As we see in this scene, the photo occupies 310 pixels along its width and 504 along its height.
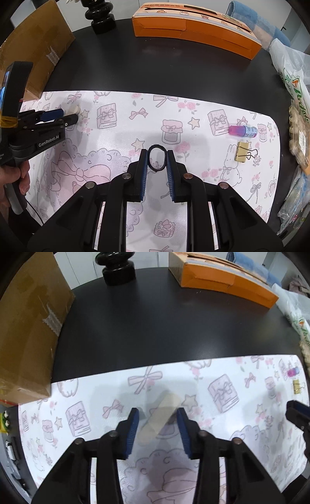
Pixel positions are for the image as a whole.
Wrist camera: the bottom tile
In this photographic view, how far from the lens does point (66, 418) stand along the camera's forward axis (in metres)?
0.112

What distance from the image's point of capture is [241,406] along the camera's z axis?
0.393ft

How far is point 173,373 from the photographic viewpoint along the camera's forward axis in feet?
0.427

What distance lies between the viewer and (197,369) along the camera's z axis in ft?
0.432

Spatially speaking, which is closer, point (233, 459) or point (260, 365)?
point (233, 459)

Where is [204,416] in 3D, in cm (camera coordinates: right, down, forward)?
(4.8, 3.8, 11.8)

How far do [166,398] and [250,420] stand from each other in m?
0.116

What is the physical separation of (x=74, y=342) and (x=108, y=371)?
8.8cm

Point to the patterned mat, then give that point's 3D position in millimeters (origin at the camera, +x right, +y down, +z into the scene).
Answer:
(222, 372), at (78, -10, 131)

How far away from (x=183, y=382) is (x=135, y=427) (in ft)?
0.223

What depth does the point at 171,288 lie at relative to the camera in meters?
0.177

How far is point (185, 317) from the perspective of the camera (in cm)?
15.4

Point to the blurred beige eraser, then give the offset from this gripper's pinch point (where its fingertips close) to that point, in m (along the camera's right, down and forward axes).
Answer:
[160,418], offset (0.002, 0.004, -0.014)

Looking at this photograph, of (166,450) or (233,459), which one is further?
(166,450)

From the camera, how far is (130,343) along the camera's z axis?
0.458ft

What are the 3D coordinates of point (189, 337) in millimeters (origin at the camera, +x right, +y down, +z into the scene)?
(39, -55, 143)

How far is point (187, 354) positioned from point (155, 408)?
0.238ft

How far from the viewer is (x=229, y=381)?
0.420ft

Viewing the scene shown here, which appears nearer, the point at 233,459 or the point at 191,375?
the point at 233,459
